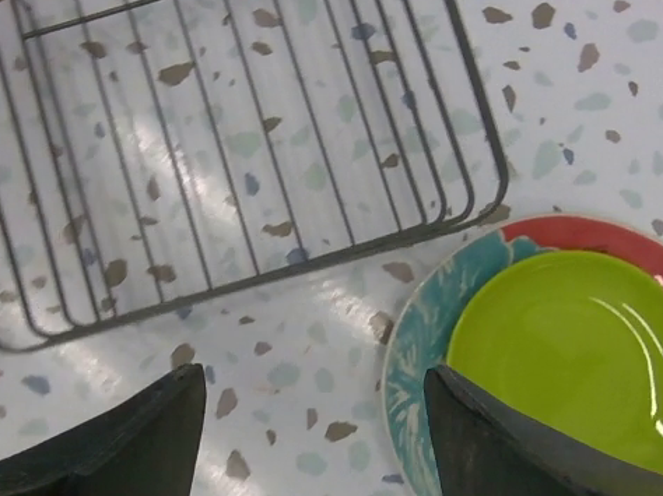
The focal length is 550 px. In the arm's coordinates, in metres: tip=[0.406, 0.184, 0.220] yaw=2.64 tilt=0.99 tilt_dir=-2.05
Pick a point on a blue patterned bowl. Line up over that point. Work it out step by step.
Blue patterned bowl: pixel (420, 338)
Spot straight below the gripper: (323, 375)
Offset right in the image ≈ 0.059 m
Offset up in the image ≈ 0.022 m
Image right, in the arm's axes = (cos(yaw), sin(yaw)) = (cos(2.64), sin(2.64)) = (-0.877, 0.481)
Image up, in the arm's axes = (-sin(yaw), cos(yaw)) = (-0.481, -0.877)
Move = offset right × image right + offset up × image up = 0.059 × (-0.877, 0.481) + 0.022 × (-0.481, -0.877) = (-0.062, 0.009) m
New position = tip + move = (0.406, 0.184) + (-0.062, 0.009) = (0.344, 0.193) m
Length of the move = √((-0.062)² + 0.009²) = 0.063 m
Lined up to begin with (within 0.02 m)? 0.063 ≥ 0.02, so no
